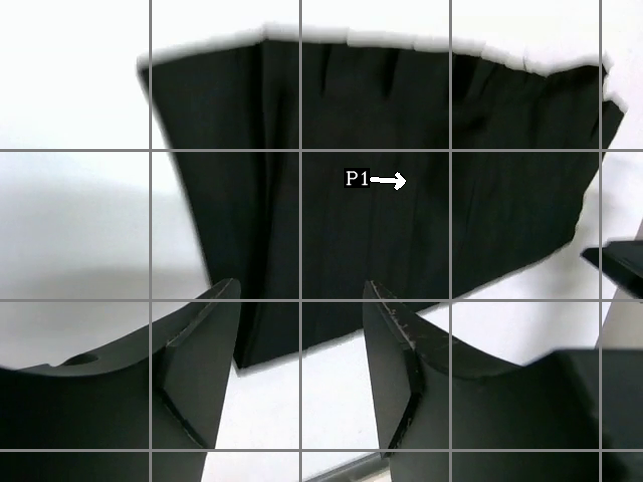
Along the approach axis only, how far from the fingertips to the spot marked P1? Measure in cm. Roughly 14.9 centimeters.
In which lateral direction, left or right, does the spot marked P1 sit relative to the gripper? Right.
